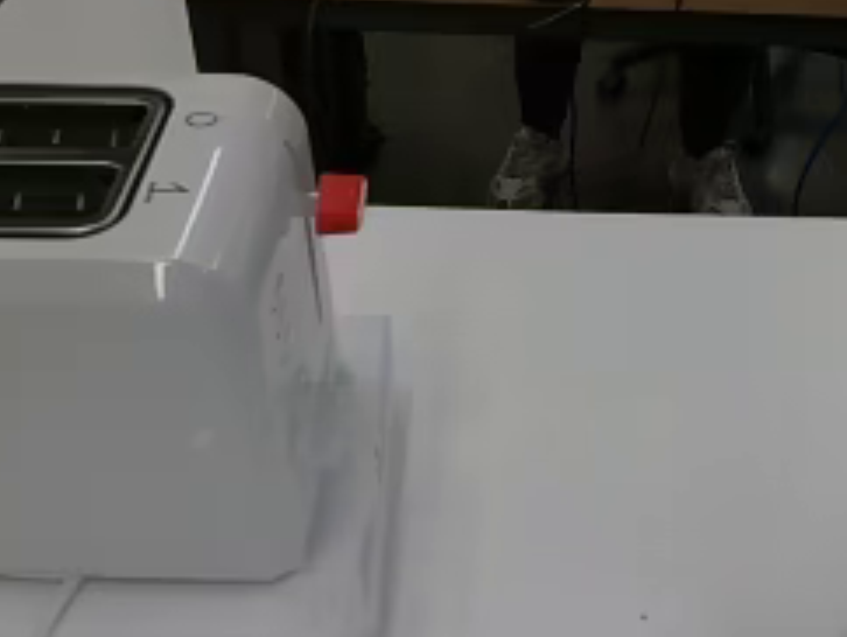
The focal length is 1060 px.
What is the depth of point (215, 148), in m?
0.428
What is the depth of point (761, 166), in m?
2.267
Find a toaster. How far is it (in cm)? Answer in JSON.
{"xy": [96, 341], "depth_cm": 39.3}
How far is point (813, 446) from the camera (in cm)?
61.6
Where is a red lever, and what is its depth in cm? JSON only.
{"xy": [341, 211], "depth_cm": 46.6}
